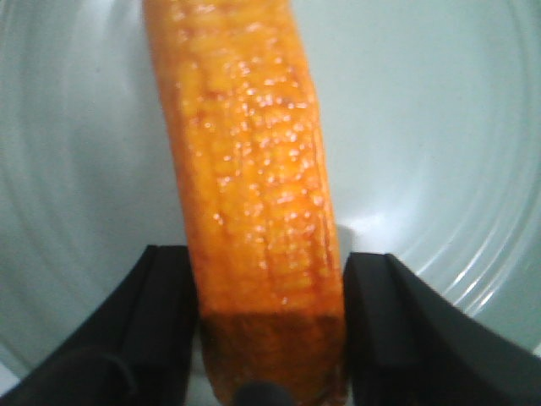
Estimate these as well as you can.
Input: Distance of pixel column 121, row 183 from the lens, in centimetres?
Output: 12.5 centimetres
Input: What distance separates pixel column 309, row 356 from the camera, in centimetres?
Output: 9.6 centimetres
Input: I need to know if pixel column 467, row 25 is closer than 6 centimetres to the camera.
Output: no
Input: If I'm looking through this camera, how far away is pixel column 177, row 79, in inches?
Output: 3.5 inches
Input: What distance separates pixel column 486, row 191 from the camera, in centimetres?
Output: 14.1 centimetres
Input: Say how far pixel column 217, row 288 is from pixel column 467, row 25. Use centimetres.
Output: 11.6 centimetres
